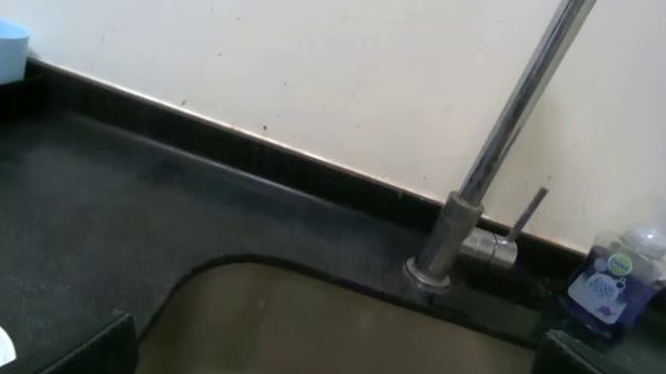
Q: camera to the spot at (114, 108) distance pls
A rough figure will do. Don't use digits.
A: Twenty inches
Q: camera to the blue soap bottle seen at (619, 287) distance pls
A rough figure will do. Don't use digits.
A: Seventeen inches
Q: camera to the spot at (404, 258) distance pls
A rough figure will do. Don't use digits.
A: Eighteen inches
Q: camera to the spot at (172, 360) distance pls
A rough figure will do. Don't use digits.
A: Eleven inches
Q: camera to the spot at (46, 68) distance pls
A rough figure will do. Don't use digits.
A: Nineteen inches
